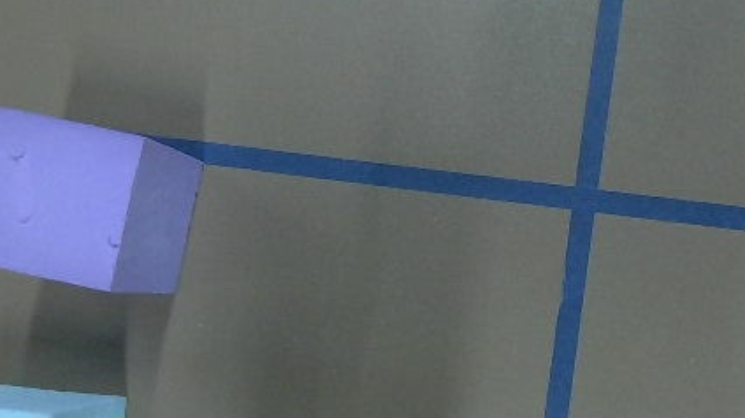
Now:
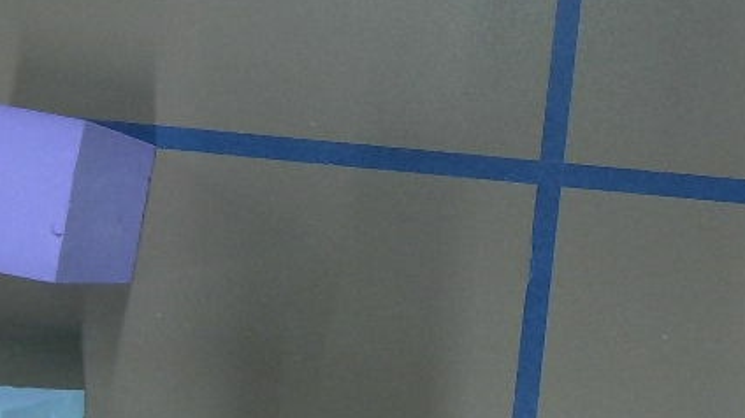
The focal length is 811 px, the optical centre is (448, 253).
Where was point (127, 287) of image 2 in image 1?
[171, 297]
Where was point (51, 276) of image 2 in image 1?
[107, 285]
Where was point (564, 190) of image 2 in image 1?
[598, 216]
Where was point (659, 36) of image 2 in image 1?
[693, 70]
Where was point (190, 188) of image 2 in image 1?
[235, 204]
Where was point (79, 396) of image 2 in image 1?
[121, 401]
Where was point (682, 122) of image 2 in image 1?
[713, 153]
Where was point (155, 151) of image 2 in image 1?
[203, 167]
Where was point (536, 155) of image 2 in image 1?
[572, 181]
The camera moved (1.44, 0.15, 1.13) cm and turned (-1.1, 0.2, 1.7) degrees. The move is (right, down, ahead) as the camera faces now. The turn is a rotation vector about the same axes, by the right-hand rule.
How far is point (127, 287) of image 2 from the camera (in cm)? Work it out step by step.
Same point in image 1: (171, 297)
Lens distortion: small
Corrected for the turn = (171, 297) rotated by (1.1, -0.2, -1.7) degrees = (169, 290)
Disparity in x = 169 − 127 = 42 px
Pixels from centre = 169 − 448 = -279 px
Depth = (focal length × move right − pixels from centre × move ahead) / disparity = (811 × 1.44 − (-279) × 1.13) / 42 = (1167.84 − (-315.27)) / 42 = 1483.11 / 42 = 35.3 cm
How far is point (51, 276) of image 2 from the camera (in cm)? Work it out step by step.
Same point in image 1: (107, 285)
Lens distortion: small
Corrected for the turn = (107, 285) rotated by (1.1, -0.2, -1.7) degrees = (105, 280)
Disparity in x = 105 − 51 = 54 px
Pixels from centre = 105 − 448 = -343 px
Depth = (focal length × move right − pixels from centre × move ahead) / disparity = (811 × 1.44 − (-343) × 1.13) / 54 = (1167.84 − (-387.59)) / 54 = 1555.43 / 54 = 28.8 cm
